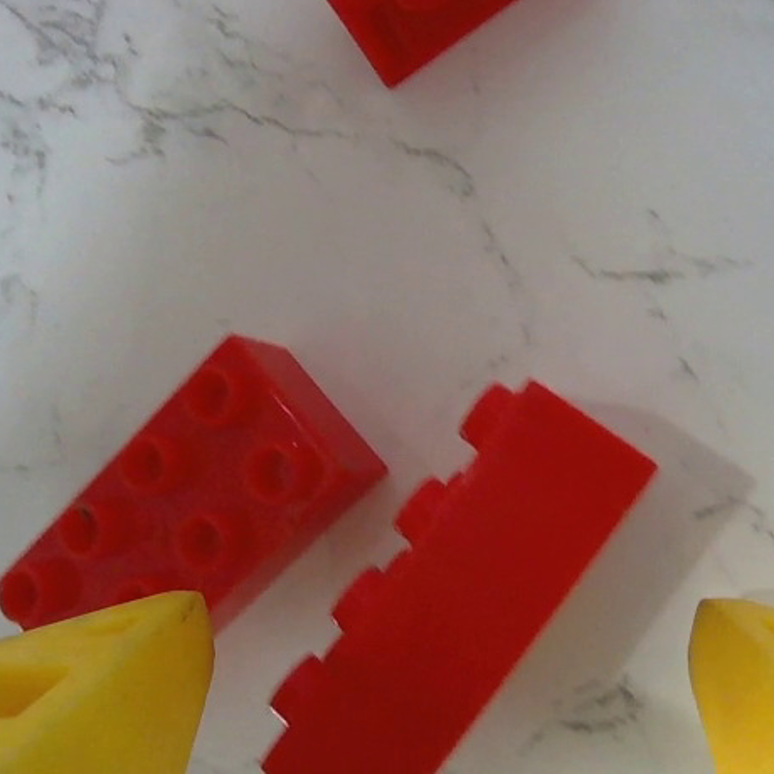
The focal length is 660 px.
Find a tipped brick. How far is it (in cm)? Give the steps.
Position in the image: (465, 589)
Endpoints: (387, 566), (519, 658)
Apparent size = √((519 - 387)² + (658 - 566)²) = 161 px
Real size ≈ 2.0 cm
Distance from the camera = focal length · real size / apparent size = 660 · 2.0 / 161 = 8.2 cm
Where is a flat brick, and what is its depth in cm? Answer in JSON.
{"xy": [187, 488], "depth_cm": 10.5}
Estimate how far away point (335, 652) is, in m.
0.09
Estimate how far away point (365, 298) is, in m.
0.12
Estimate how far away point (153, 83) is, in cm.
14.0
